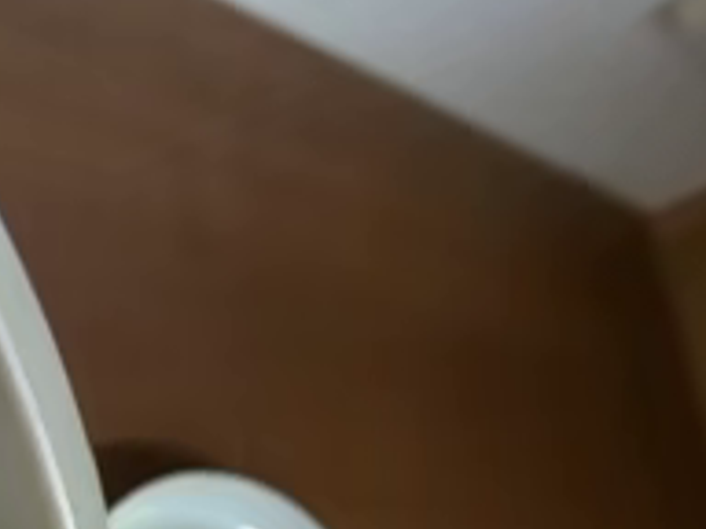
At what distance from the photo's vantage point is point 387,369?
0.611 meters

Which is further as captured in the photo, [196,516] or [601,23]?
[601,23]

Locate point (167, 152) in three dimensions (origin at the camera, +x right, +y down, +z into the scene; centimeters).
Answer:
(-8.8, -5.2, 55.2)

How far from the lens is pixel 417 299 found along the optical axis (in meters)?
0.657

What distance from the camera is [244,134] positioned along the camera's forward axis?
602 millimetres

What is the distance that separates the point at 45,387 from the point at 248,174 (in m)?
0.494

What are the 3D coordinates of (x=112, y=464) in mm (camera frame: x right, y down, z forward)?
(-93, 78, 453)

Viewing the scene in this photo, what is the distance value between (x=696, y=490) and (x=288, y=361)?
359 mm

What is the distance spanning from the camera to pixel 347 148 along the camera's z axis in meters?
0.667

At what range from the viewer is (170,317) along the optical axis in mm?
510

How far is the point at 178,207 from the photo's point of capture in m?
0.542

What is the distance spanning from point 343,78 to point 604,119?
8.05 inches

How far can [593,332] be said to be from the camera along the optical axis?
0.790m

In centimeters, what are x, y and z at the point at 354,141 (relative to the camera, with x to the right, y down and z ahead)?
(-0.2, -6.8, 67.4)

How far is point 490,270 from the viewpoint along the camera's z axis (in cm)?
72.6

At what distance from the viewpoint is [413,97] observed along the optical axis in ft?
2.434

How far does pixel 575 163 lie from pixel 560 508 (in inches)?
10.70

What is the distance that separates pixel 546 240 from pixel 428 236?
127mm

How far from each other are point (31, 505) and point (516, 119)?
0.718m
